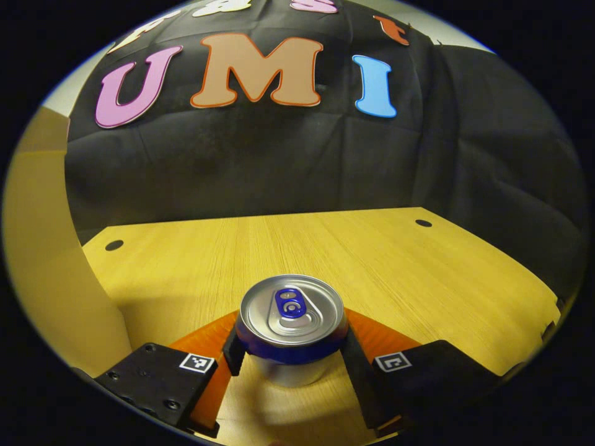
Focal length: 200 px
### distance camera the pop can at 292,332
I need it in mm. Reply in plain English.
The camera is separated from the pop can at 292,332 by 90 millimetres.

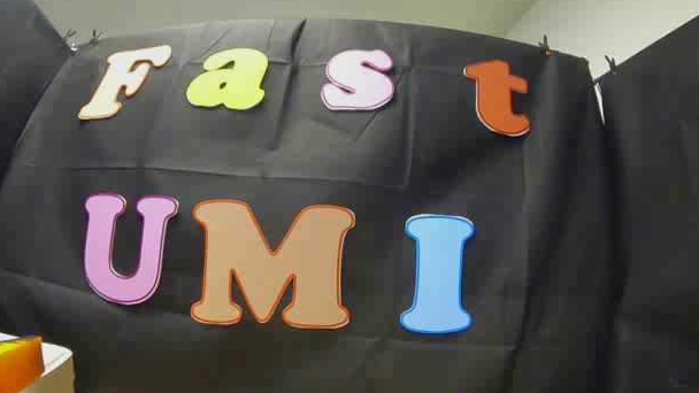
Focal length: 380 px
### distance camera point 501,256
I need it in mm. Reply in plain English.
The camera is separated from point 501,256 by 833 millimetres.

